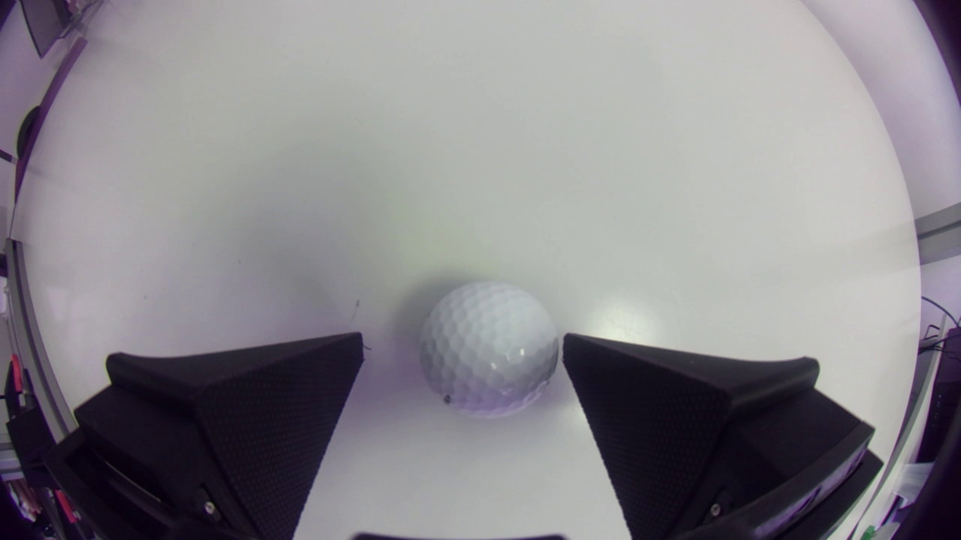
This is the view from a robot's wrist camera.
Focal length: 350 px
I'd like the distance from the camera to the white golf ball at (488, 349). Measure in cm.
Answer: Around 9.2 cm.
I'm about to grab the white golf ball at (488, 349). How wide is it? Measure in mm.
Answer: Around 43 mm.
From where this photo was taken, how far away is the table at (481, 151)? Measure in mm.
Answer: Around 140 mm.
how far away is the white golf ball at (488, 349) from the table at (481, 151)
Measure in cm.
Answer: Around 8.4 cm.
